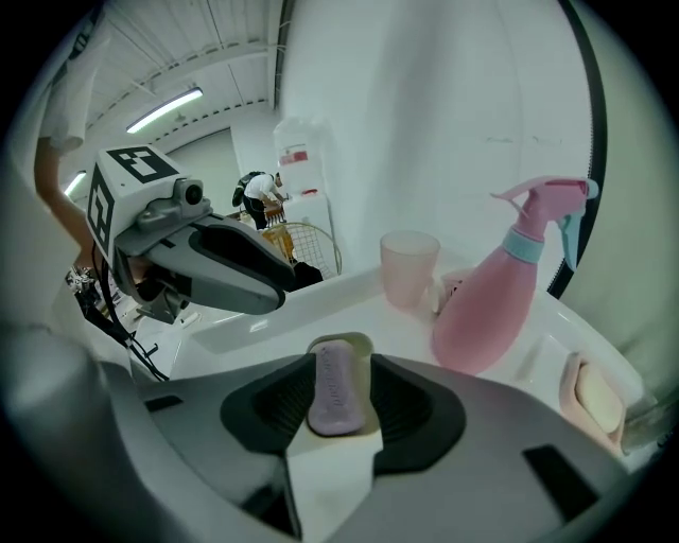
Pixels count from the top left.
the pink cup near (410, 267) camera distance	17.7 centimeters
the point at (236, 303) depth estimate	9.7 centimeters
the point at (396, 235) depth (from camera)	21.9 centimeters
